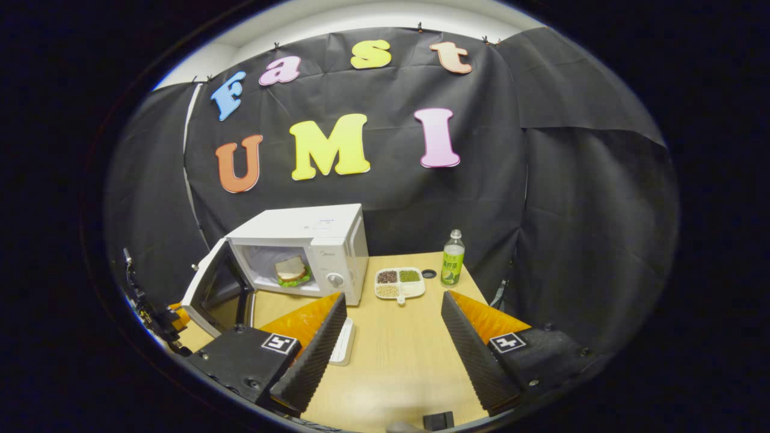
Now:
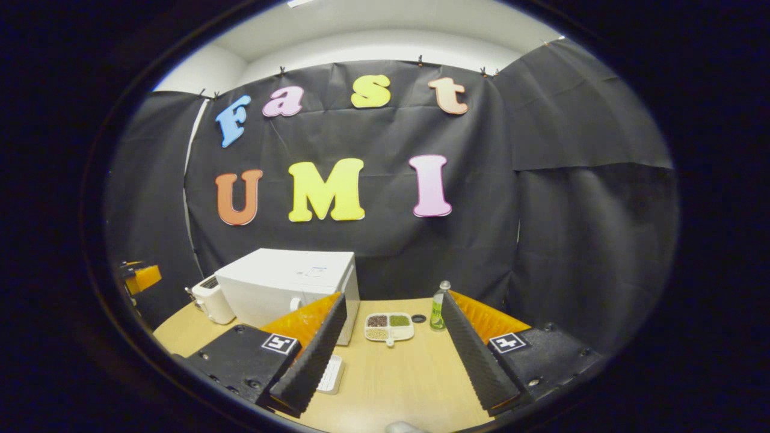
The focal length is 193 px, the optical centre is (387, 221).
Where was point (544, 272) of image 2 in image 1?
[552, 230]
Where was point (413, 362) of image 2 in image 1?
[426, 317]
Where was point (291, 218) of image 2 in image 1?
[294, 176]
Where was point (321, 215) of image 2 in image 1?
[325, 171]
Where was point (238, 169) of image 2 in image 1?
[238, 137]
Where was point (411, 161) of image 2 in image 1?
[416, 114]
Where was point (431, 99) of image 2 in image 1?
[433, 59]
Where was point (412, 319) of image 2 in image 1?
[423, 274]
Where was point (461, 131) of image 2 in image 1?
[465, 89]
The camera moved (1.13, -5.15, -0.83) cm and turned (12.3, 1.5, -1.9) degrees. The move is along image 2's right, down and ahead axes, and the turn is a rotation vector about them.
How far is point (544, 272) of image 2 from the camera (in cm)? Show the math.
Match in image 1: (552, 230)
Lens distortion: too large to triangulate
Estimated depth ~ 59.9 cm
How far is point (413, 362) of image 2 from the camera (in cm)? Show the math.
Match in image 1: (426, 317)
Lens distortion: too large to triangulate
Estimated depth ~ 37.9 cm
